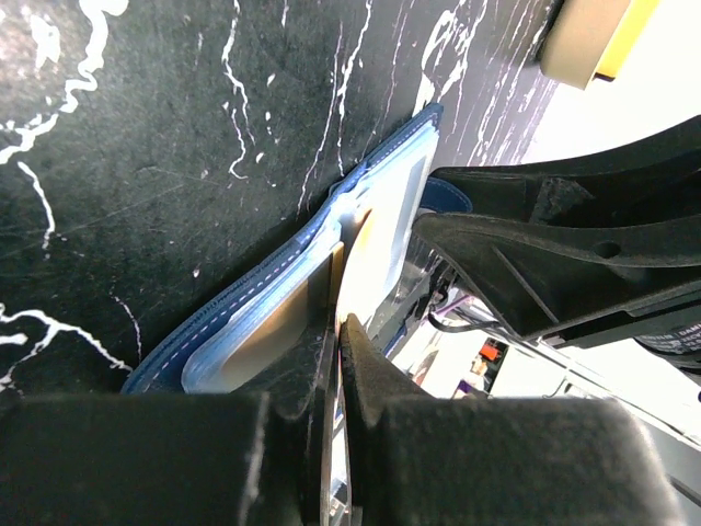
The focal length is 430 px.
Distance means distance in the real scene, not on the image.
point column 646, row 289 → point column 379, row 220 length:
4.3 inches.
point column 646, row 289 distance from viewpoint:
6.6 inches.
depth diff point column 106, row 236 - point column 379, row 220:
-3.7 inches.
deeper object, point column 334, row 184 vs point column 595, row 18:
Point column 595, row 18.
